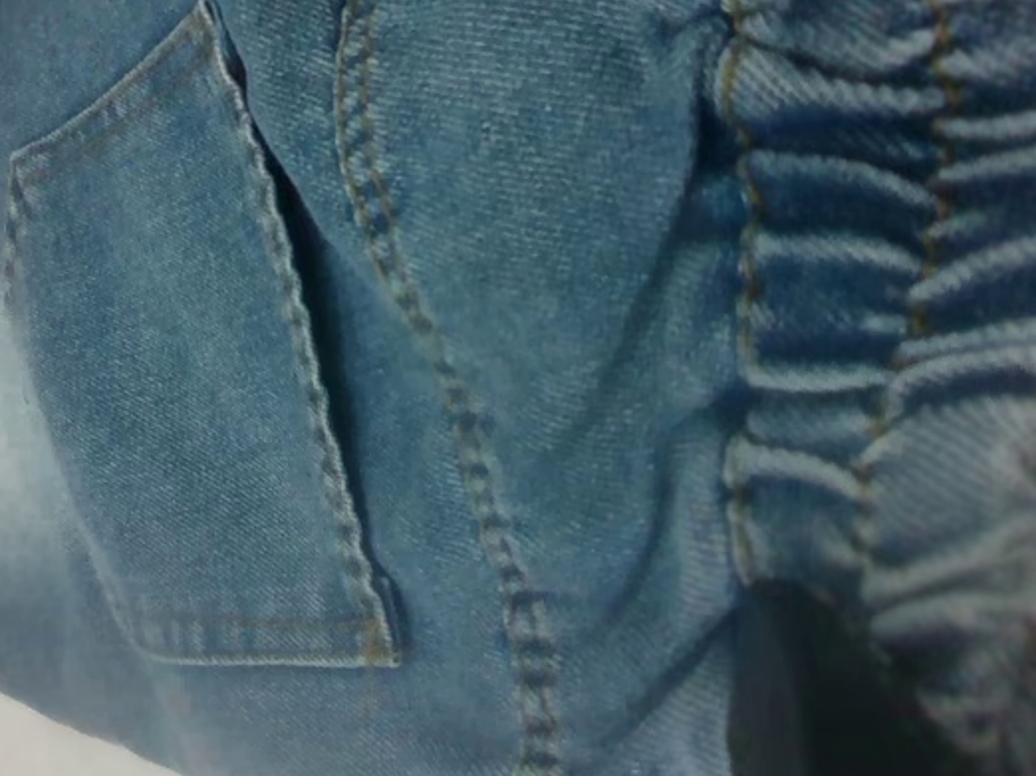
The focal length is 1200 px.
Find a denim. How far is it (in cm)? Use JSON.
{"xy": [477, 260], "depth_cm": 14.9}
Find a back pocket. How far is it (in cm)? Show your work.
Location: (155, 298)
Edges: (101, 98), (257, 660)
Size in the image = √((257 - 101)² + (660 - 98)²) = 583 px
True size ≈ 10.8 cm
Distance from the camera = focal length · true size / size in the image = 1200 · 10.8 / 583 = 22.2 cm
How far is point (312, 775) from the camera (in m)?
0.21
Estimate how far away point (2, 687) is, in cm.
35.2
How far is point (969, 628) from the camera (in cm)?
10.5
